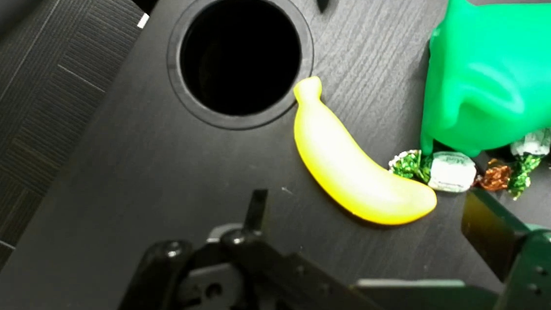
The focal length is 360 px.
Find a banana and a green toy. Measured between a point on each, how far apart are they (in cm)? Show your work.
Banana: at (384, 197), depth ≈ 18.7 cm
Green toy: at (518, 79), depth ≈ 14.7 cm
Gap across the image ≈ 6.9 cm
Depth gap = 18.7 - 14.7 = 4.0 cm
Total distance = sqrt(gap across the image^2 + depth gap^2) = sqrt(6.9^2 + 4.0^2) = 8.0 cm
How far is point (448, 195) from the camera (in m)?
0.203
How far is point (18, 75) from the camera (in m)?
1.042
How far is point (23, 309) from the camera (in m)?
0.214
